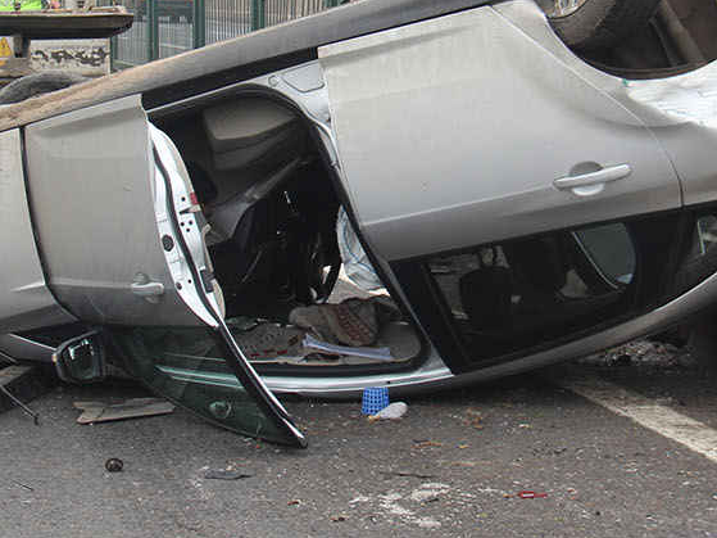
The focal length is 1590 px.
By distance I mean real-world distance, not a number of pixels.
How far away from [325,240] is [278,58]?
1441mm

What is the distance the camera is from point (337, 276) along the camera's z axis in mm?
6690

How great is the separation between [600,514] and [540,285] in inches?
41.4

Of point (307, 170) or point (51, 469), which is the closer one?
point (51, 469)

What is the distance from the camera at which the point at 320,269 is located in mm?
6536

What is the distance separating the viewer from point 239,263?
6026 millimetres

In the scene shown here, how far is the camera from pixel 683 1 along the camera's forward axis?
5.35m

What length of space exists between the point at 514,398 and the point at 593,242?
29.1 inches

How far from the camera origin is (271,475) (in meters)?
4.89

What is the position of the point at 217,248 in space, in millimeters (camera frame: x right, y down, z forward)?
(-520, -77, 5866)

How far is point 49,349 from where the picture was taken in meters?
5.65

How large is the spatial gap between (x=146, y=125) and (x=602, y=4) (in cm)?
149

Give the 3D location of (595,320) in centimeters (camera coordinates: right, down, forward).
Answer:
(79, 17, 533)

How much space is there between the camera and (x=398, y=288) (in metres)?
5.25

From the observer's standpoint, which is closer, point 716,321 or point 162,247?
point 162,247

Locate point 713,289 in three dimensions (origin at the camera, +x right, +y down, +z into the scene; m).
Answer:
(1.14, 0.06, 5.11)

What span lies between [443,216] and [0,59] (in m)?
6.00

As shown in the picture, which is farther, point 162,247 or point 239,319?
point 239,319

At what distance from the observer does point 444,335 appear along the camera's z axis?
539 centimetres

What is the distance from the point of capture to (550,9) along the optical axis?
201 inches

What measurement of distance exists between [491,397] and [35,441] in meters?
1.59
